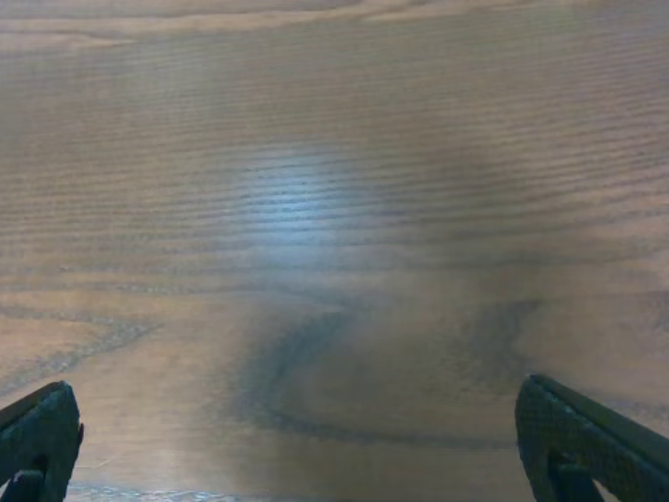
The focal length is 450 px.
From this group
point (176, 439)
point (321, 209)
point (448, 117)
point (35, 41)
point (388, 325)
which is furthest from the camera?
point (35, 41)

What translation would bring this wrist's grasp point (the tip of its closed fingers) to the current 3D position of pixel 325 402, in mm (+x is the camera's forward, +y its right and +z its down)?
(79, 6, 23)

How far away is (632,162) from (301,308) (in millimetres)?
170

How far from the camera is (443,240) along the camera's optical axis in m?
0.20

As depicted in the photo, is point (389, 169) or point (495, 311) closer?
point (495, 311)

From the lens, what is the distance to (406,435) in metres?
0.17

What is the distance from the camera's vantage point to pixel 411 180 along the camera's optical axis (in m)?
0.22

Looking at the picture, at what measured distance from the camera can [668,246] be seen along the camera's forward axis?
0.21m

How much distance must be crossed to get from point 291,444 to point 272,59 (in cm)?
20.1

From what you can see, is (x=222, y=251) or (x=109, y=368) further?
(x=222, y=251)

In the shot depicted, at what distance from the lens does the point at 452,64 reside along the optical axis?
0.25 metres

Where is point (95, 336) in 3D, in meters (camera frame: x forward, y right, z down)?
(0.180, -0.100, 0.036)

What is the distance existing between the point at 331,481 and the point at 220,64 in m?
0.22

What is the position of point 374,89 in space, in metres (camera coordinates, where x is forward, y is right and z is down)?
(0.244, 0.021, -0.086)

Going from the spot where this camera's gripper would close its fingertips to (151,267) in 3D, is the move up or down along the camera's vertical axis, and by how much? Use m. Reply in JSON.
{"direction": "up", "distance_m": 0.027}

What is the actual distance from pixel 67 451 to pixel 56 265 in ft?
0.43

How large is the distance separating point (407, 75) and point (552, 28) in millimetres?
90

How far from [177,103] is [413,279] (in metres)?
0.15

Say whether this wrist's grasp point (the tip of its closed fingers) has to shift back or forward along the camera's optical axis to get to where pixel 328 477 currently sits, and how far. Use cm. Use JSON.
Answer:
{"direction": "forward", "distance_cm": 6.7}

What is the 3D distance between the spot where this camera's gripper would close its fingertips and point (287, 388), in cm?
8.3

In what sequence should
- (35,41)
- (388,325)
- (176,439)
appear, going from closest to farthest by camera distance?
(176,439), (388,325), (35,41)

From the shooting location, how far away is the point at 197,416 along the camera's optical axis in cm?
16.8

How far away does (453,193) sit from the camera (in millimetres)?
216

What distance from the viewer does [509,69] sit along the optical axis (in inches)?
9.92

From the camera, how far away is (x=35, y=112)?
234mm

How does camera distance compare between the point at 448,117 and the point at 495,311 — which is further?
the point at 448,117

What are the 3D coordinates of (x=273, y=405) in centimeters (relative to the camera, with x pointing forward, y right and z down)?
(17.2, -2.3, 5.9)
